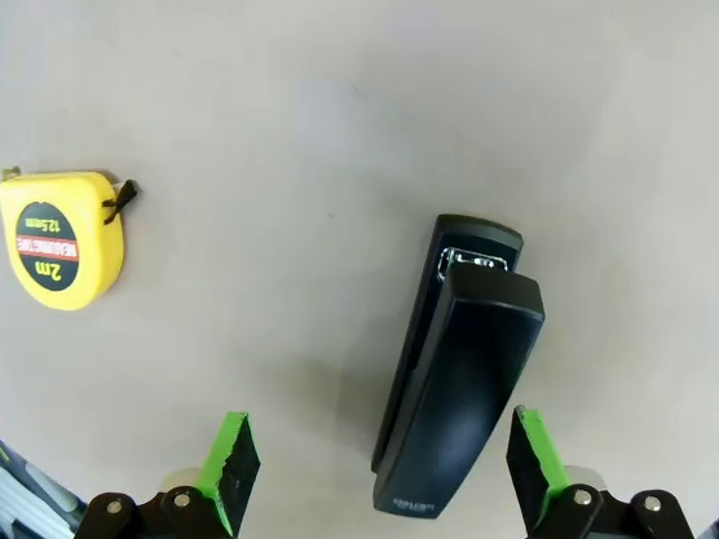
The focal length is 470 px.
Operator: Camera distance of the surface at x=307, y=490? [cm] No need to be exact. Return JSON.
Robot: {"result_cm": 22}
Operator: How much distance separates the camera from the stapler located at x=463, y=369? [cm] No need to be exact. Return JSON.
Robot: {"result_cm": 13}
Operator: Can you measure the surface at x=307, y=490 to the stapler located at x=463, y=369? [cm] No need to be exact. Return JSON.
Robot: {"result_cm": 13}
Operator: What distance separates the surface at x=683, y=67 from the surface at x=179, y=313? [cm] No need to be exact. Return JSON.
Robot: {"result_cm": 23}
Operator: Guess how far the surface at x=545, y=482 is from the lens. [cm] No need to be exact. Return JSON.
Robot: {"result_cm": 10}
